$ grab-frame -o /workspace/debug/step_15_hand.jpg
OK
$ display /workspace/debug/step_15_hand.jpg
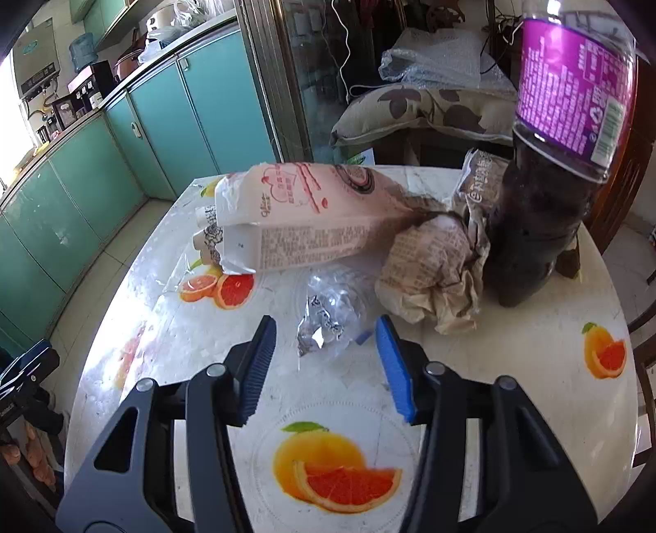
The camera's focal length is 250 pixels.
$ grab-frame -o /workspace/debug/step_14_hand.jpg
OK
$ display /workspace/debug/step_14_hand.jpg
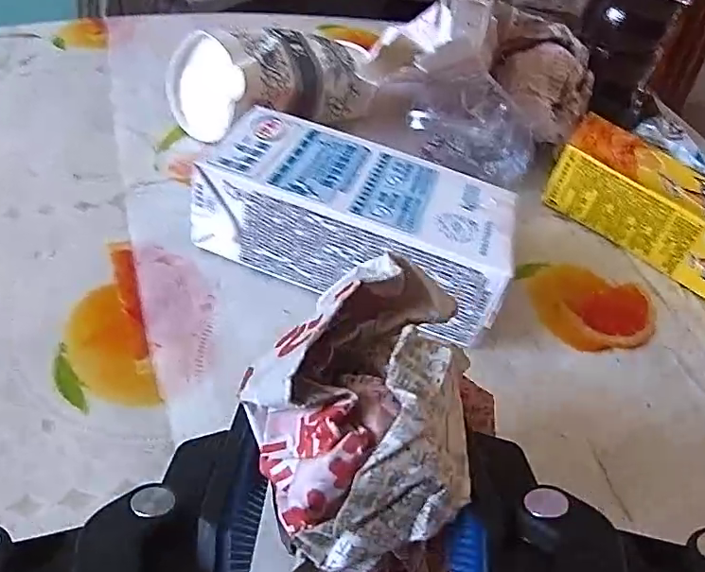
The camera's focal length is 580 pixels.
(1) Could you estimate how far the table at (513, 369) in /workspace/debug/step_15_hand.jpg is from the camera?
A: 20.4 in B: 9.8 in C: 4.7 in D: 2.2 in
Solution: C: 4.7 in
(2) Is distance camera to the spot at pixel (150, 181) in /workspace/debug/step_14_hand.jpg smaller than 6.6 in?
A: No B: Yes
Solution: A: No
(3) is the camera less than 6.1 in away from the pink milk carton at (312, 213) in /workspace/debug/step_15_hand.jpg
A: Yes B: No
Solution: A: Yes
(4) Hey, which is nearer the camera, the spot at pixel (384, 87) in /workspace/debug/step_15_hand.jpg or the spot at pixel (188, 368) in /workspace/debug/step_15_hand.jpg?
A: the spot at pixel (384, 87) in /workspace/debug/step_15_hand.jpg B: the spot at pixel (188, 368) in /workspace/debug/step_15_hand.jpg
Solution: B: the spot at pixel (188, 368) in /workspace/debug/step_15_hand.jpg
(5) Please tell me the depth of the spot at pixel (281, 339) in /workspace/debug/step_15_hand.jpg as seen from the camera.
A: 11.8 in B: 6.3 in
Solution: B: 6.3 in
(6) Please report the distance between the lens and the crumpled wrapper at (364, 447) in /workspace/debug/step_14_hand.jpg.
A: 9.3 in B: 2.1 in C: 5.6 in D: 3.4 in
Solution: D: 3.4 in
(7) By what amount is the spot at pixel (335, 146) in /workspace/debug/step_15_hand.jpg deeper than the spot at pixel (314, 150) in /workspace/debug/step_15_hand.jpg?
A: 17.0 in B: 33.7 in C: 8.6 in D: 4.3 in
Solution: D: 4.3 in
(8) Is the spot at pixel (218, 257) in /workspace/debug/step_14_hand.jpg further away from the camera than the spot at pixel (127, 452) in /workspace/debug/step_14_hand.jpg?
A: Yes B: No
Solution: A: Yes
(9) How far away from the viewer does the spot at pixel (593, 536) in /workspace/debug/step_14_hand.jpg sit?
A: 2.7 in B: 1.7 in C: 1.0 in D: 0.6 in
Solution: A: 2.7 in
